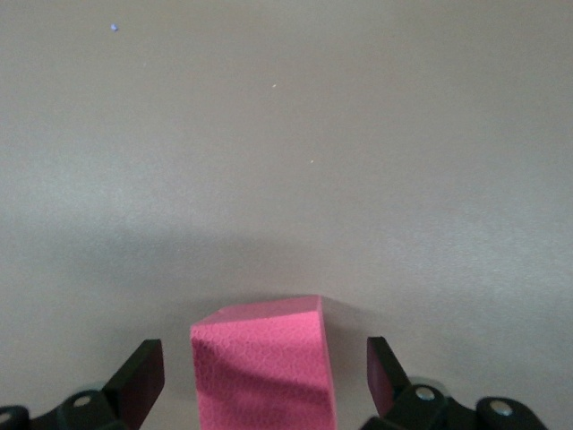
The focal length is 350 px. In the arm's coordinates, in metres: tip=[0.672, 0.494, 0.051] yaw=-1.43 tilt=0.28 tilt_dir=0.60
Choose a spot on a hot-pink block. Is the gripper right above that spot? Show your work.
Hot-pink block: at (264, 377)
Where the gripper would land: (265, 342)
Gap right in the image: about 0.001 m
Gap up in the image: about -0.014 m
Image right, in the arm's axes = (cos(yaw), sin(yaw)) = (cos(-1.43), sin(-1.43)) = (0.140, -0.990)
Image up, in the arm's axes = (-sin(yaw), cos(yaw)) = (0.990, 0.140)
Move = gap right * image right + gap up * image up = 0.001 * (0.140, -0.990) + (-0.014) * (0.990, 0.140) = (-0.014, -0.003) m
Target = tip + move = (0.672, 0.494) + (-0.014, -0.003) = (0.658, 0.491) m
Length of the move = sqrt((-0.014)^2 + (-0.003)^2) = 0.014 m
Lined up (within 0.02 m)? 0.014 < 0.02, so yes
